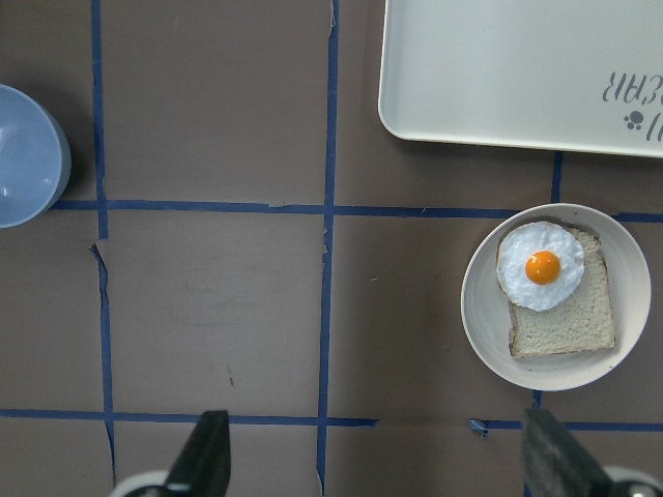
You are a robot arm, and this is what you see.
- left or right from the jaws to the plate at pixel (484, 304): right
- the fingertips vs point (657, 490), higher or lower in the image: higher
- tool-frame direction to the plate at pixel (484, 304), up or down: down
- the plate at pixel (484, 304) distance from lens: 20.5 in
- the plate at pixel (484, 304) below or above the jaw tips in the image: above
